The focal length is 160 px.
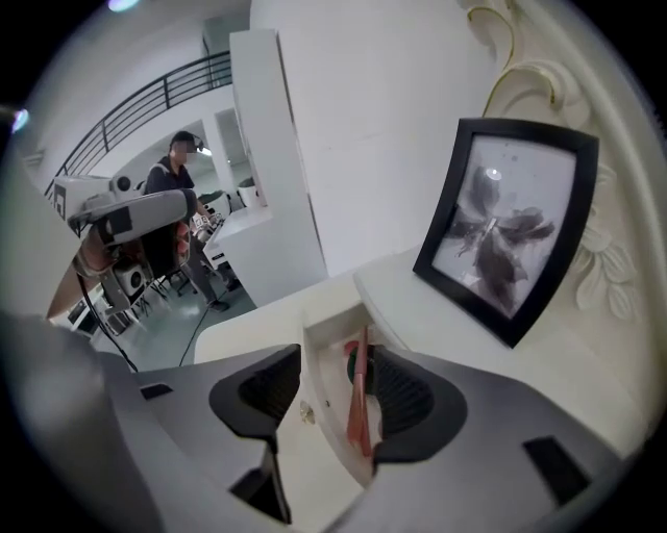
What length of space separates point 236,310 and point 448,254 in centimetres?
183.5

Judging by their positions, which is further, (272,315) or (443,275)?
(272,315)

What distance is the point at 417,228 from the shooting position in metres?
0.28

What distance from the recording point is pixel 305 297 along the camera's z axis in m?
0.29

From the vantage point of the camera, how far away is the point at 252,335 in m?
0.24

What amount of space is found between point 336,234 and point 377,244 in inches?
12.35

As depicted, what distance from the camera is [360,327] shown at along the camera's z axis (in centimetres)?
18.8

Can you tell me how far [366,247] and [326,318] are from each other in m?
0.38

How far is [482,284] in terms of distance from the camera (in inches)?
3.83

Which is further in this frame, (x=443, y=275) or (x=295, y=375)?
(x=443, y=275)

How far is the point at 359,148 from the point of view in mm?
335

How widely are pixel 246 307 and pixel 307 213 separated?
120.5 cm

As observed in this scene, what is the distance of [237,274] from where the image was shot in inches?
37.34

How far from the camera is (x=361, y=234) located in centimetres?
50.1

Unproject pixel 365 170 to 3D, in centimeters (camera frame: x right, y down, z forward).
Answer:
(7.1, -24.5, 35.3)

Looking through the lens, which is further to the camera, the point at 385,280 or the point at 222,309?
the point at 222,309

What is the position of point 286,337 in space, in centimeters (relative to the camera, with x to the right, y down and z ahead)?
(-7.9, 11.0, 22.8)
